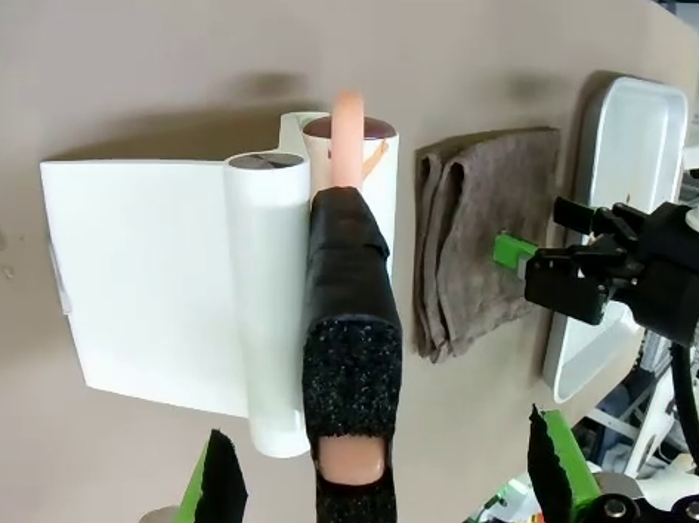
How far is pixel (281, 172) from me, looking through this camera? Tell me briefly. About 14.9 centimetres.
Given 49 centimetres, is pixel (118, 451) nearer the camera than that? yes
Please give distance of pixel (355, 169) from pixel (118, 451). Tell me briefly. Best guess: 18.4 centimetres.
